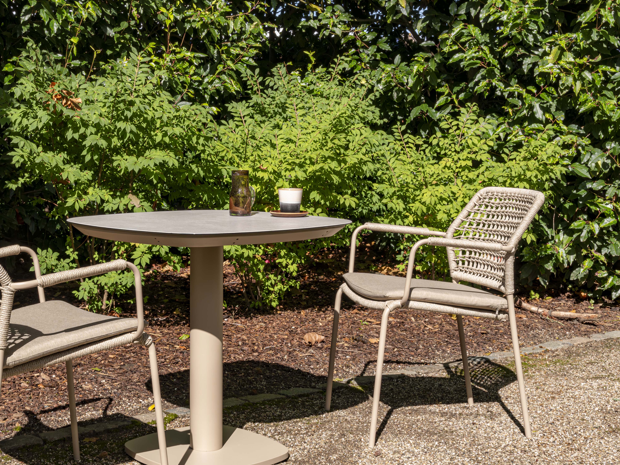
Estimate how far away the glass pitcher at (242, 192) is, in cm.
348.2
